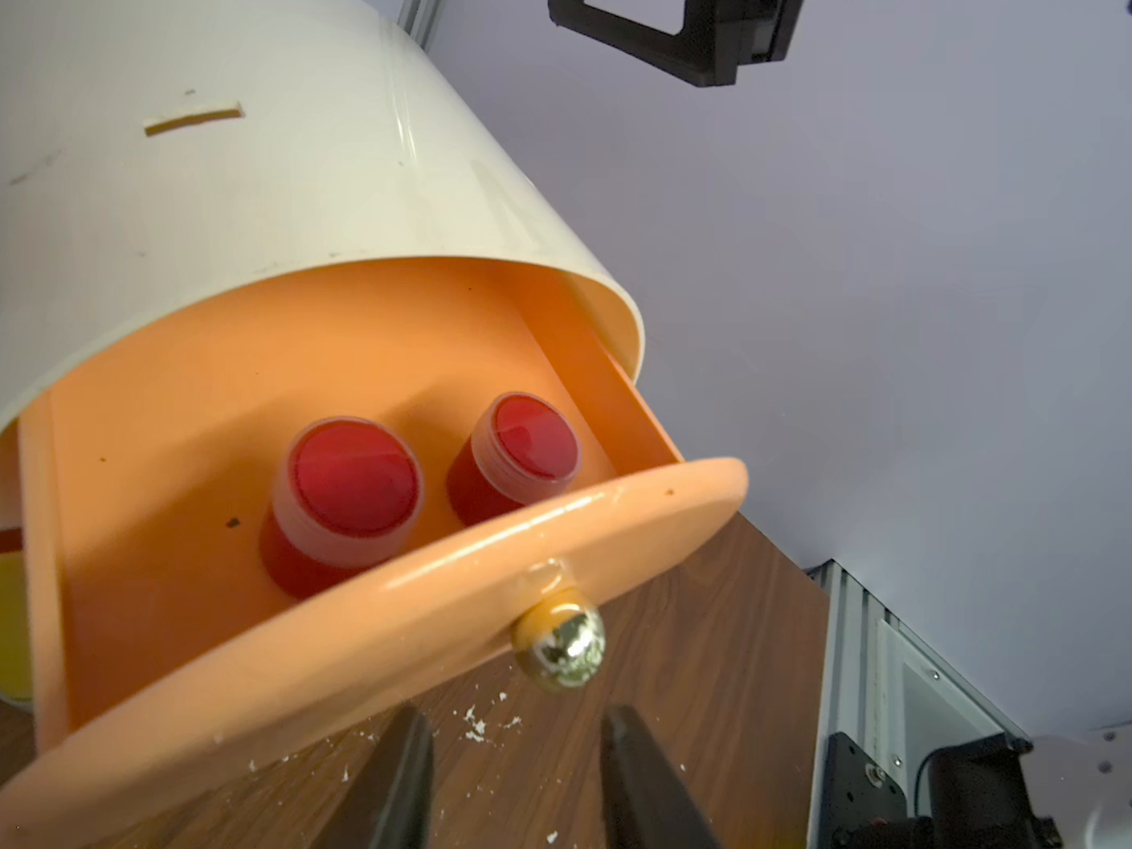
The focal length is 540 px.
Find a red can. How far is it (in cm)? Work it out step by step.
Location: (516, 462)
Opposite edges: (448, 473), (572, 429)
Size in the image = sqrt((572 - 448)^2 + (473 - 429)^2) = 132 px
Actual size ≈ 4.2 cm
Depth = focal length * actual size / size in the image = 540 * 4.2 / 132 = 17.2 cm
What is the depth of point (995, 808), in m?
0.309
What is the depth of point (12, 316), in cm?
11.3
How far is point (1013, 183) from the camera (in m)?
0.417
